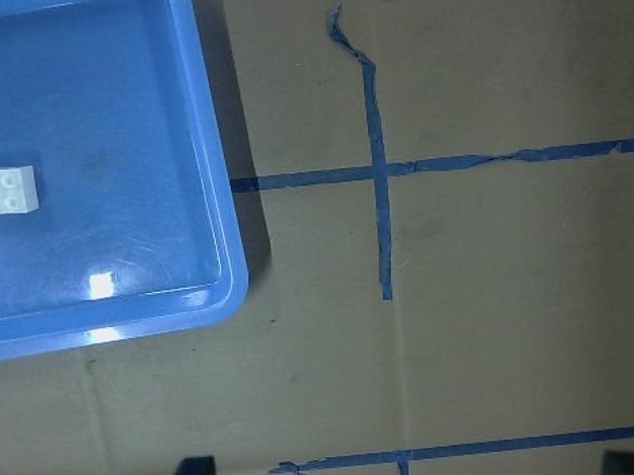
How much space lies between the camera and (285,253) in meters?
0.487

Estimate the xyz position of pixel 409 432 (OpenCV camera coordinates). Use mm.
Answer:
(76, 161, 517)

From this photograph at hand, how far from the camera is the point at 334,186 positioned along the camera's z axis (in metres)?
0.473

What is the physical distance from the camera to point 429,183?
469 mm

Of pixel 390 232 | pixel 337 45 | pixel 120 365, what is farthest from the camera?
pixel 120 365

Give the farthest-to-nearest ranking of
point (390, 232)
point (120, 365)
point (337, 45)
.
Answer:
point (120, 365) > point (390, 232) > point (337, 45)

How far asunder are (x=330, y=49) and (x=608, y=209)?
24.1cm

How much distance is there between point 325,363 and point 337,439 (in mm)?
68

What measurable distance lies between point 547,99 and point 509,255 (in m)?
0.120

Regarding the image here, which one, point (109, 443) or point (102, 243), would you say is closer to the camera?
point (102, 243)

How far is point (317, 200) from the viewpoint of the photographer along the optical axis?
47.6 centimetres

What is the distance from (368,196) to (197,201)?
128mm

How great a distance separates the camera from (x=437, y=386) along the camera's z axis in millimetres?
507

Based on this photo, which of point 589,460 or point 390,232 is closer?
point 390,232

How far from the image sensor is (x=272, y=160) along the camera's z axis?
47.1 centimetres

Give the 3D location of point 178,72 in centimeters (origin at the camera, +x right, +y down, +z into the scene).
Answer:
(-9.9, -11.8, 45.9)

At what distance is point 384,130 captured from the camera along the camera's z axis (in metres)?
0.462

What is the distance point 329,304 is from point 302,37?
201mm

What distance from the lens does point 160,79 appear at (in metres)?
0.462

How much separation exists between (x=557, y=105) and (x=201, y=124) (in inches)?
10.05

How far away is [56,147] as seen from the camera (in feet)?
1.563

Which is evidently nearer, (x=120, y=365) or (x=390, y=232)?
(x=390, y=232)

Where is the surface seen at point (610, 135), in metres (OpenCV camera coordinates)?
(0.217, -0.076, 0.456)
